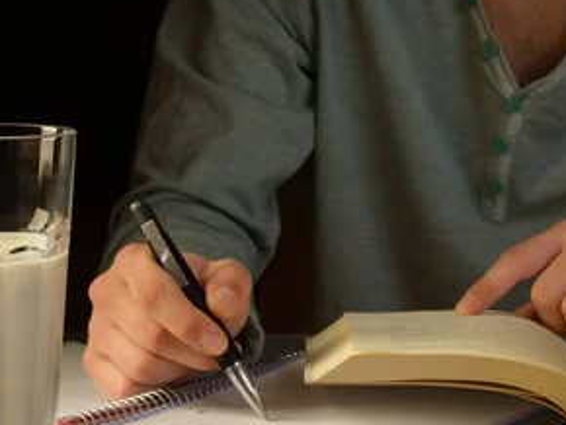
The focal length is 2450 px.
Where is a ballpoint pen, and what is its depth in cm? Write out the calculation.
Position in the image: (198, 301)
Edges: (135, 201), (266, 418)
Size in the image = sqrt((266 - 135)^2 + (418 - 201)^2) = 253 px
Actual size: about 12.0 cm
Depth = focal length * actual size / size in the image = 2450 * 12.0 / 253 = 116.2 cm
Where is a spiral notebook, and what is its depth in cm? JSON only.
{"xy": [289, 412], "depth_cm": 112.7}
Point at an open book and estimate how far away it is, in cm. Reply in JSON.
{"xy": [527, 367], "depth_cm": 108.0}
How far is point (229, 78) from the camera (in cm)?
148.2
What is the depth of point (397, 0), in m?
1.528
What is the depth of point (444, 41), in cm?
152.9
